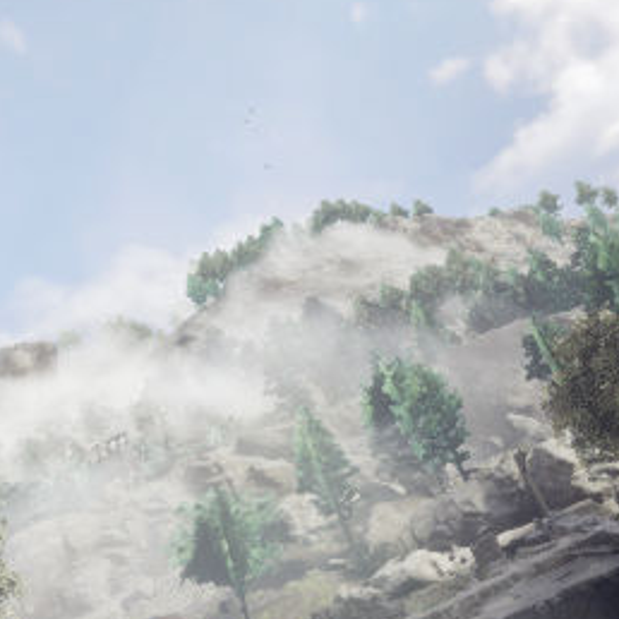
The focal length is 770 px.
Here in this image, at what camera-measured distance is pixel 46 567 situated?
8522 cm

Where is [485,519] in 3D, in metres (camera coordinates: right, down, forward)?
(10.60, 12.14, 49.39)

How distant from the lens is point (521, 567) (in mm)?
22268

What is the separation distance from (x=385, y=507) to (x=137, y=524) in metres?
36.5

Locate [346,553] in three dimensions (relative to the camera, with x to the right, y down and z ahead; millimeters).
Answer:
(2698, 17309, 60793)

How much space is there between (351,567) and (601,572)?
37.6 meters

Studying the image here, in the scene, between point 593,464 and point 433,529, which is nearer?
point 593,464

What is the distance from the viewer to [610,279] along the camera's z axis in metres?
58.4

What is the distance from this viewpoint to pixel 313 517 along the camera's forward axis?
84557 mm

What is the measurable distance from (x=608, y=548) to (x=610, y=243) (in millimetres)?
40406

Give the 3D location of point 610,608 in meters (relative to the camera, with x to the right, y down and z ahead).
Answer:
(7.90, 7.59, 21.99)

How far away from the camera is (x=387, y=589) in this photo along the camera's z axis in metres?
46.8

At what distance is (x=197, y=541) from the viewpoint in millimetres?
50784

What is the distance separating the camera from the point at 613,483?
45265mm

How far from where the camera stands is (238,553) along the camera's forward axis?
48599 millimetres

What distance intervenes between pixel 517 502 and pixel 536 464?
8.50 ft

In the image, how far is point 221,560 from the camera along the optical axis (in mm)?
50710

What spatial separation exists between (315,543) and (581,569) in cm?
4972

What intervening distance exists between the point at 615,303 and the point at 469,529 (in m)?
22.1
